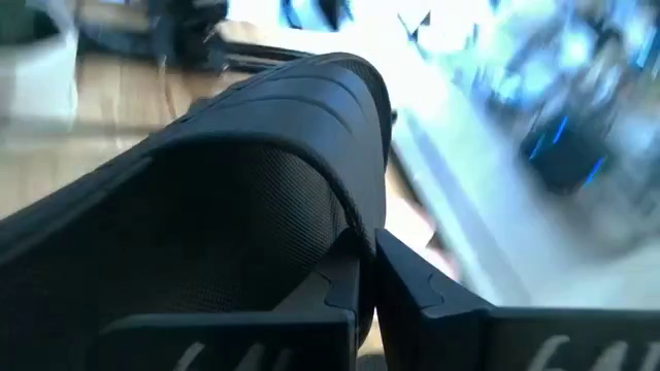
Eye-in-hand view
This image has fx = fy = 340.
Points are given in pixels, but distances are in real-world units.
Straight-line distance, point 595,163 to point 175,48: 317 centimeters.
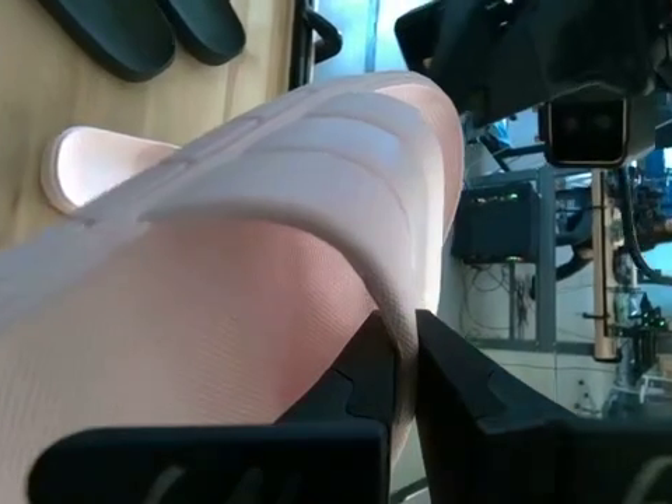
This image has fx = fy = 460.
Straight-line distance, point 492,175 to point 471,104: 309 centimeters.
